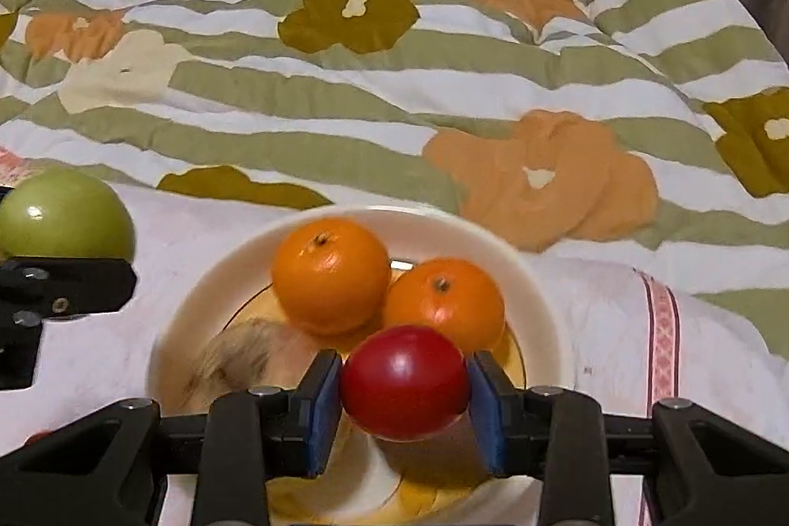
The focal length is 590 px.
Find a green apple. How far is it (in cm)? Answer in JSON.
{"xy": [63, 214], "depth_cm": 17.4}
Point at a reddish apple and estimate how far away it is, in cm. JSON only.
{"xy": [402, 382], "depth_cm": 13.0}
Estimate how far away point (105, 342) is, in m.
0.31
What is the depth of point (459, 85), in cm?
78.4
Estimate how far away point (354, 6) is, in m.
0.94
